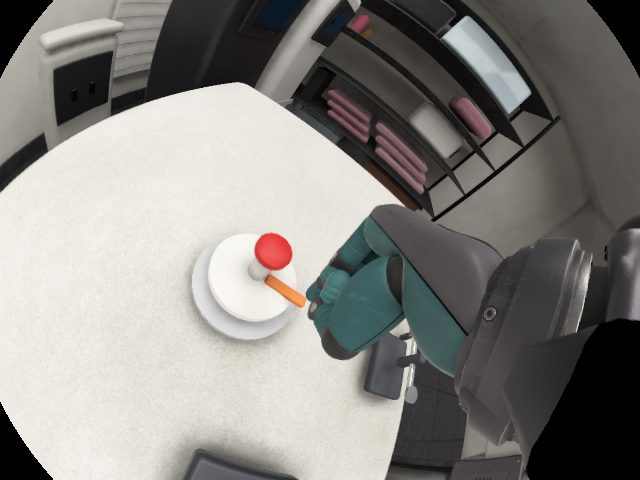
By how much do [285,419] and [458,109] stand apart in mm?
2003

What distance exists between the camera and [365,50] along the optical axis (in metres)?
1.56

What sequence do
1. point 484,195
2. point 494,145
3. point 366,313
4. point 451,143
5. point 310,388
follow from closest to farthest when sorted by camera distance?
point 366,313 < point 310,388 < point 451,143 < point 494,145 < point 484,195

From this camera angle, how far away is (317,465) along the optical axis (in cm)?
20.0

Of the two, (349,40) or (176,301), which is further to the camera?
(349,40)

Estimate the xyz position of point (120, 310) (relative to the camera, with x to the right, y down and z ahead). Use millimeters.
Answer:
(-257, 91, 183)

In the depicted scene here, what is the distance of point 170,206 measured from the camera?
0.978 feet

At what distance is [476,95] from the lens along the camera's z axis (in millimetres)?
1258

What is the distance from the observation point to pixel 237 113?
542 mm

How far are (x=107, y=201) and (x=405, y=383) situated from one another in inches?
26.69

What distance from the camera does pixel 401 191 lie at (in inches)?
72.34

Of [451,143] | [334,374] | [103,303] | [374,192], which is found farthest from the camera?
[451,143]

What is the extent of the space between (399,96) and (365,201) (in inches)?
74.69

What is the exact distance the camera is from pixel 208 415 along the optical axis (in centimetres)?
18.2

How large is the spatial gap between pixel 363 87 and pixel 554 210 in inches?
120.52

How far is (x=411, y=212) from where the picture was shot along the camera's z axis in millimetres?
104

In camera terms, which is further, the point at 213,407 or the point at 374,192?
the point at 374,192

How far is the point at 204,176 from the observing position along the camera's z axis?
1.209 feet

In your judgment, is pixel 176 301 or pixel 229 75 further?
pixel 229 75

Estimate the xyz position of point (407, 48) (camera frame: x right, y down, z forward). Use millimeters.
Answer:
(866, -1895, 1415)

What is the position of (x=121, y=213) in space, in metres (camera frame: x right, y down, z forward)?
(-0.312, -0.042, 0.237)

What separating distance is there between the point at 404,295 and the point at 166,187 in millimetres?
400

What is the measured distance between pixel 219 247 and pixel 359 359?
0.31 meters
